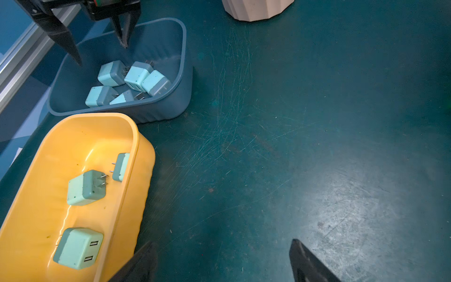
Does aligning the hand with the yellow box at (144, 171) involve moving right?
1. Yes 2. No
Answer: 2
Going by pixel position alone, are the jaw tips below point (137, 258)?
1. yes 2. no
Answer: 2
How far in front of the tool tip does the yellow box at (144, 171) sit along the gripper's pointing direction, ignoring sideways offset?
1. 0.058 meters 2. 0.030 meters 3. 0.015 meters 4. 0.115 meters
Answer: 4
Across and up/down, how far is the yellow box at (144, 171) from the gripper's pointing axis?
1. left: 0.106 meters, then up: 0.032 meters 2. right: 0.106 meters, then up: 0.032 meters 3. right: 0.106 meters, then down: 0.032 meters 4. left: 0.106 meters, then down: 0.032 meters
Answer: 4
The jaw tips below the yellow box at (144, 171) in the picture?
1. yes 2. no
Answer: 1
